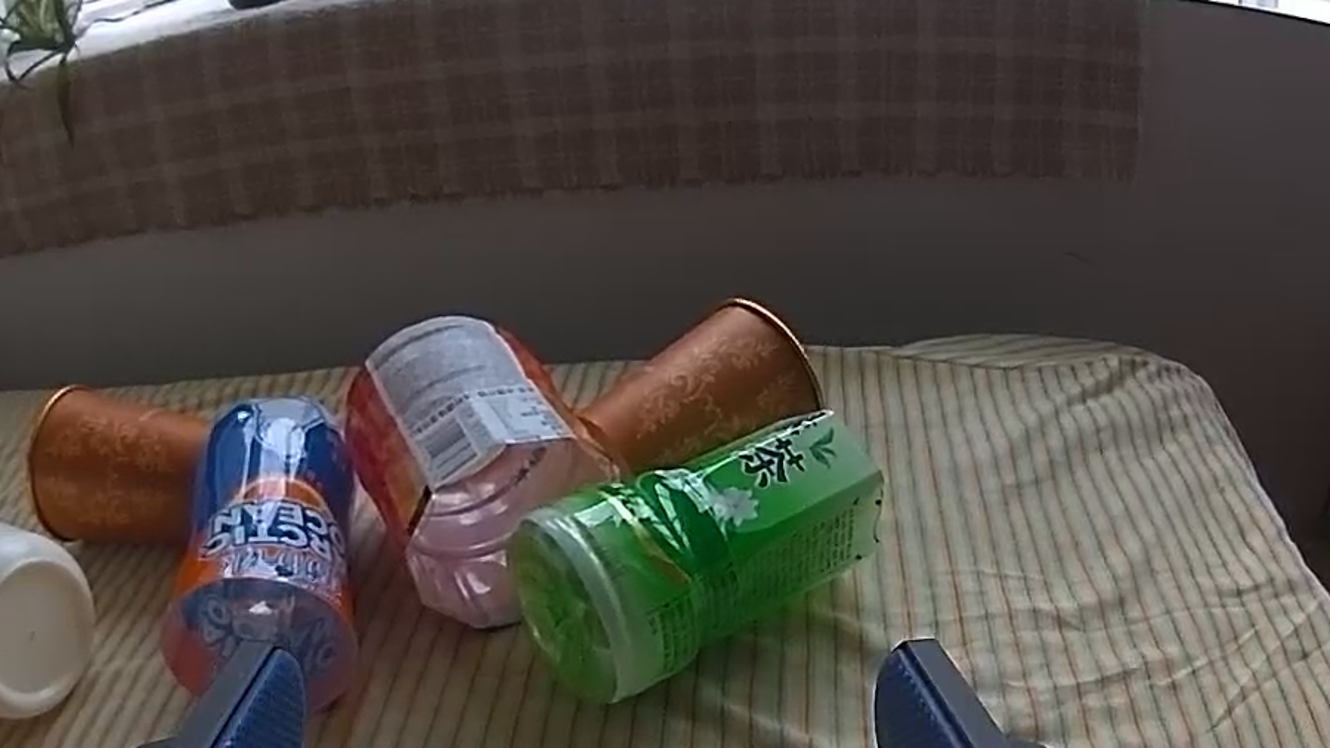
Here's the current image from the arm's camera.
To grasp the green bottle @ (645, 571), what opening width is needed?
0.055m
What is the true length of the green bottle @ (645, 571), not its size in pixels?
0.127m
